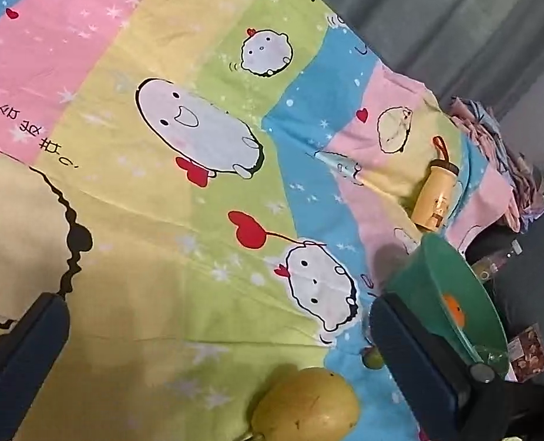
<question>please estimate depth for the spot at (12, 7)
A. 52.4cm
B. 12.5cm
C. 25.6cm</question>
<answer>C</answer>
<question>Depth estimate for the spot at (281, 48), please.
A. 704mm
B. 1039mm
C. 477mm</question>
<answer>C</answer>
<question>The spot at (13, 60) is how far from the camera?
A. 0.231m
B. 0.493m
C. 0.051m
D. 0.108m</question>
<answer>A</answer>
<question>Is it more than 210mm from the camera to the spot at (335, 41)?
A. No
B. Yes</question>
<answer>B</answer>
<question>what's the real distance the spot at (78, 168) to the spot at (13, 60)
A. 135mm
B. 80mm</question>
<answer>A</answer>
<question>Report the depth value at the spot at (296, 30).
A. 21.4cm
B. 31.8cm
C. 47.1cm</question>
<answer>C</answer>
